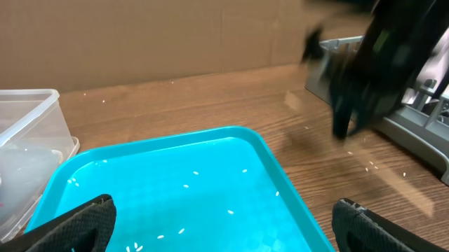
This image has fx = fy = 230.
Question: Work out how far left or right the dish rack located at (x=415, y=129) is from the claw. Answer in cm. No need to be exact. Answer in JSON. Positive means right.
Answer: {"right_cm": 28}

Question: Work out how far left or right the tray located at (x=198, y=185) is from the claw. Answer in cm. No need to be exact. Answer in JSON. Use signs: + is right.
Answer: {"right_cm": -3}

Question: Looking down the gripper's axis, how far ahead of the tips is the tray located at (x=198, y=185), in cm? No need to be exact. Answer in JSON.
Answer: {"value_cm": 17}

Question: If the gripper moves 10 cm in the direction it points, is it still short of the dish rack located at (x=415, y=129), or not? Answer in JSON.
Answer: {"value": true}

